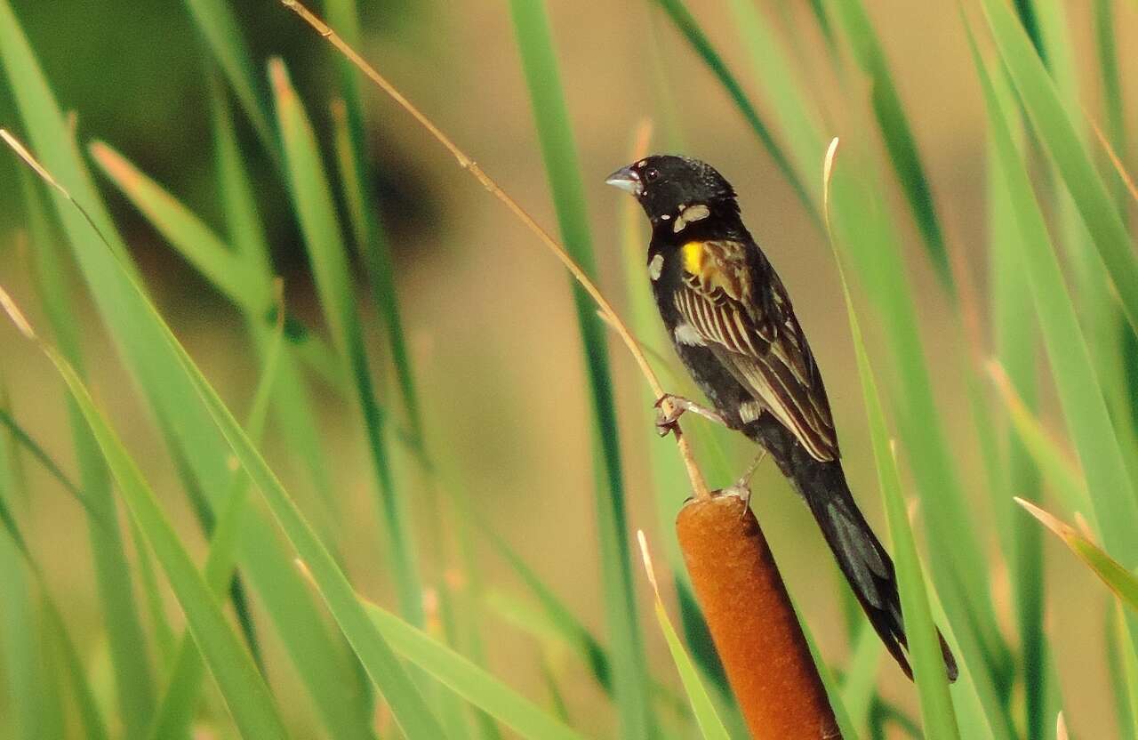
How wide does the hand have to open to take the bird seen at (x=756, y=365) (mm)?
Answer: 45mm
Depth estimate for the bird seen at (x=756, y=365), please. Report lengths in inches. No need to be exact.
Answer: 20in
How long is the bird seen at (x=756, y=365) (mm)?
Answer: 158mm
